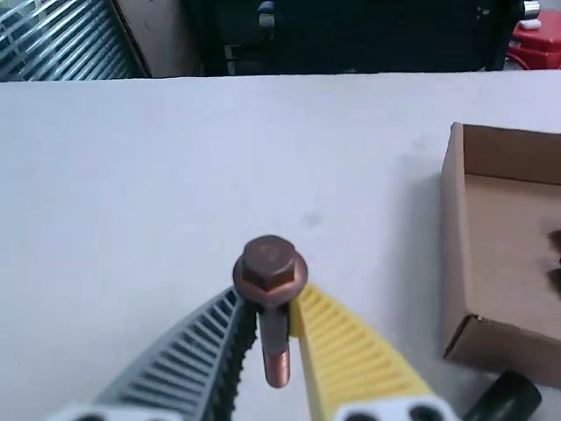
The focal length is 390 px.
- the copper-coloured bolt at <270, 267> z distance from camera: 11.0 centimeters.
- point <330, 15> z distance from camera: 70.4 centimeters.
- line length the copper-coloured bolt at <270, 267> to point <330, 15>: 70.4 centimeters.
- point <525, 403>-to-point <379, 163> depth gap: 15.9 centimeters.
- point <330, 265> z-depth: 26.3 centimeters.
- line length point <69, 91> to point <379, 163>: 33.8 centimeters.
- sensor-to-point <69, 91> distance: 42.9 centimeters.
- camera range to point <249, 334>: 11.4 centimeters.
